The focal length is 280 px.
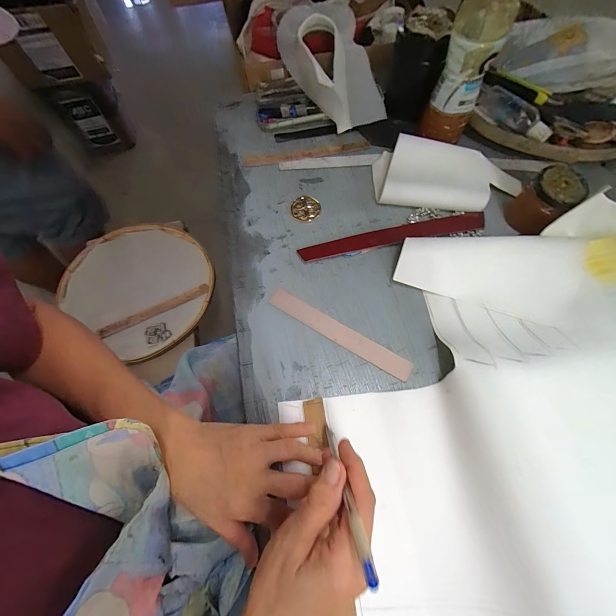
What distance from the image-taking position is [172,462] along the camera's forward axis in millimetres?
259

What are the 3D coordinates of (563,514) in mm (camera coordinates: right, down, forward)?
(228, 184, 252)

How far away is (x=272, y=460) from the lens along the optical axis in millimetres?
263

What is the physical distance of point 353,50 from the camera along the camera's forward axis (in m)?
0.515

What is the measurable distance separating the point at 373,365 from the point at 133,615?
0.929ft

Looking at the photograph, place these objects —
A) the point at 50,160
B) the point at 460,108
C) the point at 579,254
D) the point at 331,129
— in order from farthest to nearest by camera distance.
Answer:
the point at 50,160
the point at 331,129
the point at 460,108
the point at 579,254

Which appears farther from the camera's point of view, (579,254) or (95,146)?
(95,146)

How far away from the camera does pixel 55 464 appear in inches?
7.35

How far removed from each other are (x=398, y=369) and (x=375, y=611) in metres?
0.221

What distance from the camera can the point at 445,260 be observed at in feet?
1.191

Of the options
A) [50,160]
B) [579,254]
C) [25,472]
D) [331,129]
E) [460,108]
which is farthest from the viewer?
[50,160]

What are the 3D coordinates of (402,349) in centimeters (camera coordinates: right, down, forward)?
(11.5, 5.1, 34.4)

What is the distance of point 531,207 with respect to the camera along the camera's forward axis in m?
0.371

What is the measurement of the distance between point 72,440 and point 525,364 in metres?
0.398

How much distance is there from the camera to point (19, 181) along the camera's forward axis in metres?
0.624

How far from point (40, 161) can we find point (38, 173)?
0.115 feet

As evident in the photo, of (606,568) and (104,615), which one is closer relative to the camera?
(104,615)

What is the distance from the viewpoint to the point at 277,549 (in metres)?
0.201

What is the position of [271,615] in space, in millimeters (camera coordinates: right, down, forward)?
(-24, 204, 188)

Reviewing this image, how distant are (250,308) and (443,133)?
395mm

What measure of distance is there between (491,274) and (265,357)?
0.301m

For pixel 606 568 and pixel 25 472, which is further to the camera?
pixel 606 568

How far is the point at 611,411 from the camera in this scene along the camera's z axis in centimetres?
27.4
